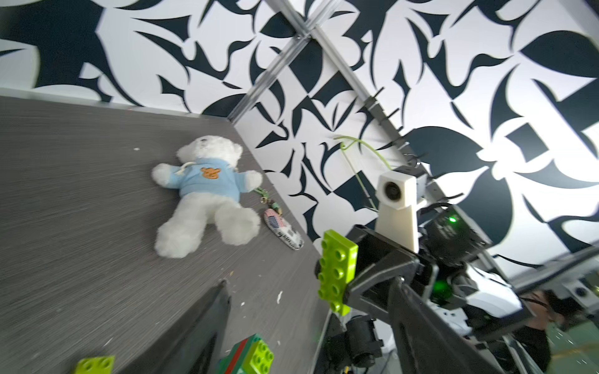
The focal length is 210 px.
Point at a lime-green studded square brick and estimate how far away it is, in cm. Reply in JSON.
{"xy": [340, 250], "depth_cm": 16.3}
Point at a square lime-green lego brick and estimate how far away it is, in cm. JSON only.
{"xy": [259, 357], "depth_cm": 28.7}
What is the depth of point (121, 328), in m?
0.289
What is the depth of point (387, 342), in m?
0.473
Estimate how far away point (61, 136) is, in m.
0.366
